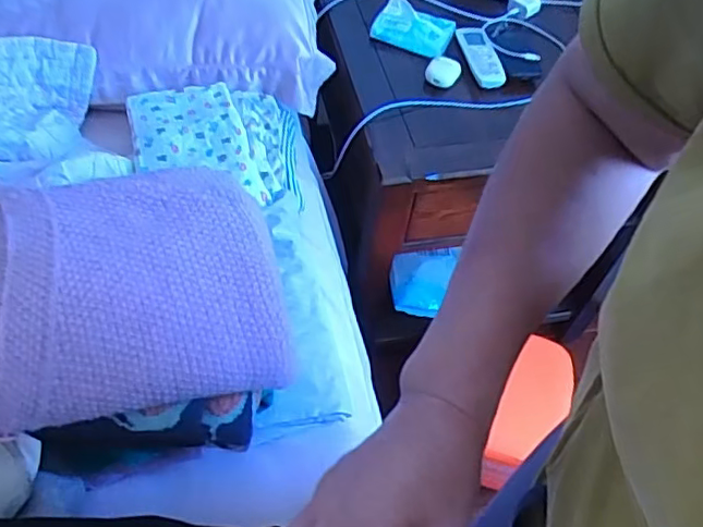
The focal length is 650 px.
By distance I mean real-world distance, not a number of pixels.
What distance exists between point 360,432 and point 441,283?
0.63m

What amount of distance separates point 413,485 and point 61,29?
87.2cm

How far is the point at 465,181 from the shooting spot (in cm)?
96.0

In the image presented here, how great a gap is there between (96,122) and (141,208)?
460mm

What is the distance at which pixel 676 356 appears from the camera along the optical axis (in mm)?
212

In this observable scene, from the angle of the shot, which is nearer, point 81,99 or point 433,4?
point 81,99

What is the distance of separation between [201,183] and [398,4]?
25.20 inches

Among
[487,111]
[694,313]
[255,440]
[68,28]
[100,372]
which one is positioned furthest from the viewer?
[487,111]

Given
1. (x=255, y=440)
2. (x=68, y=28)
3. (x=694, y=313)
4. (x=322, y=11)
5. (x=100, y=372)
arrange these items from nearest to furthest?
(x=694, y=313) → (x=100, y=372) → (x=255, y=440) → (x=68, y=28) → (x=322, y=11)

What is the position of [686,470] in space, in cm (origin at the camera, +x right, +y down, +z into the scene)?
(10.4, 6.5, 20.4)

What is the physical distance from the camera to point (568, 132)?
1.163ft

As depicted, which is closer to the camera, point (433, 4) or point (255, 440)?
point (255, 440)

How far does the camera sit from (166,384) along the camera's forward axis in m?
0.56

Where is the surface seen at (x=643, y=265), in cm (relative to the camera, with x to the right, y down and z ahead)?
(10.7, 0.1, 24.1)

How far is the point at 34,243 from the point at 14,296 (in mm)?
57

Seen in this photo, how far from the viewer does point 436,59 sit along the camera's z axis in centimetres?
106.5

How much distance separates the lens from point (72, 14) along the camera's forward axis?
928mm

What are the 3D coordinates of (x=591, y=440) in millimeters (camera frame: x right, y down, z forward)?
(121, 90, 330)

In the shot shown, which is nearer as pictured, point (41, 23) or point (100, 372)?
point (100, 372)

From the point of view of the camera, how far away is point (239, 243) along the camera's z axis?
0.61 m

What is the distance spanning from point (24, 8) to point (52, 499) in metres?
0.72

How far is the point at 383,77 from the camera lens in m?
1.14

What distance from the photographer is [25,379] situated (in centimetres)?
51.0
